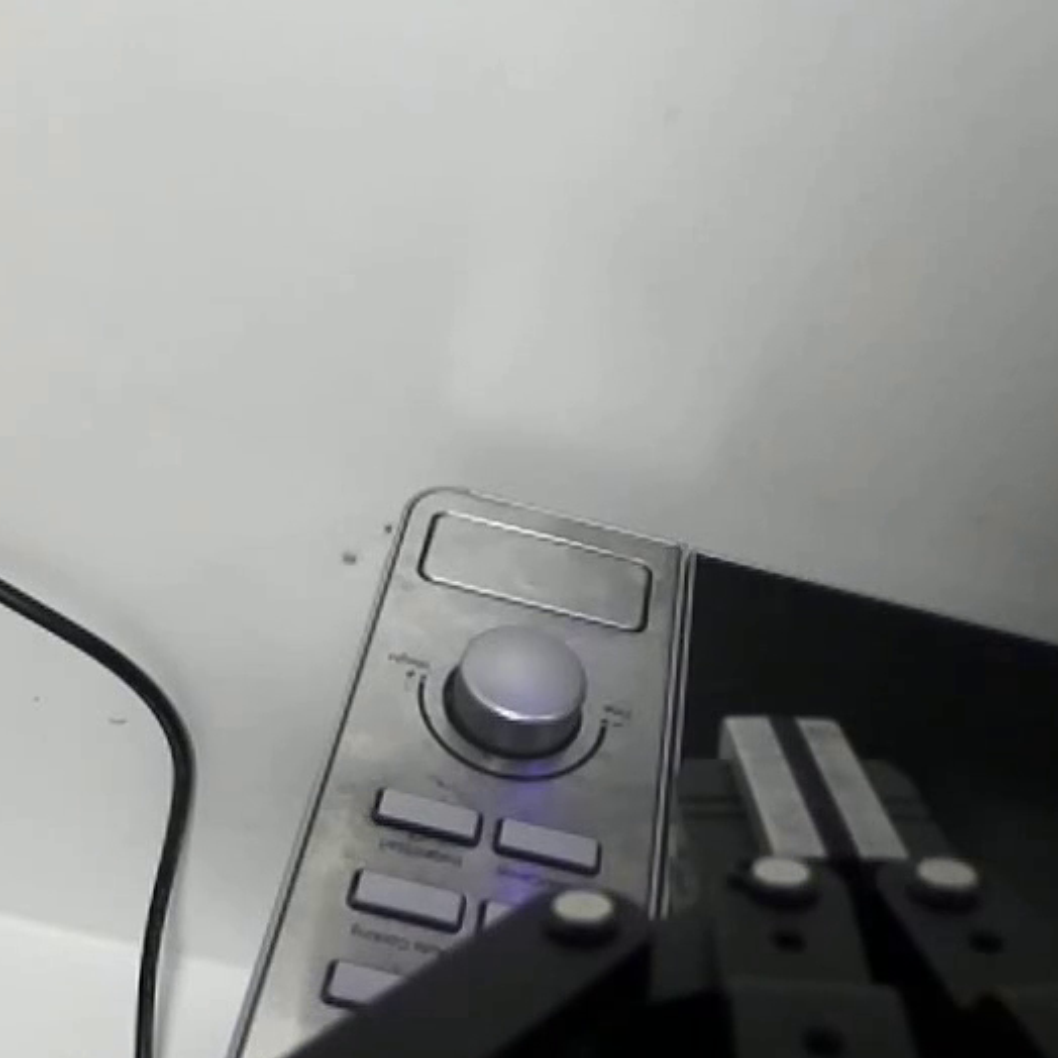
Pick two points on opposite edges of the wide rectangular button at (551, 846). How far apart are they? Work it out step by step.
True size ≈ 2.2 cm
Opposite edges: (498, 834), (598, 858)
Size in the image = √((598 - 498)² + (858 - 834)²) = 103 px
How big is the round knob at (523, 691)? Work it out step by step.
True size ≈ 3.2 cm
Opposite edges: (447, 691), (584, 691)
Size in the image = 584 - 447 = 137 px
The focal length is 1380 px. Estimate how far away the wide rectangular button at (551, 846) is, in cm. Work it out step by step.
Depth = focal length · true size / size in the image = 1380 · 2.2 / 103 = 29.5 cm
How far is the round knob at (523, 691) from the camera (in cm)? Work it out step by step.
Depth = focal length · true size / size in the image = 1380 · 3.2 / 137 = 32.2 cm
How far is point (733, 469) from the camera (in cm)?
37.5
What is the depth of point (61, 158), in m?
0.338
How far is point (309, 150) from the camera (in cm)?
32.7
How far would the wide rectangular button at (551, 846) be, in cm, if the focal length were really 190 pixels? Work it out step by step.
Depth = focal length · true size / size in the image = 190 · 2.2 / 103 = 4.1 cm
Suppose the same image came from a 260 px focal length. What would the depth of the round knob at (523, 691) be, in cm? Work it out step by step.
Depth = focal length · true size / size in the image = 260 · 3.2 / 137 = 6.1 cm
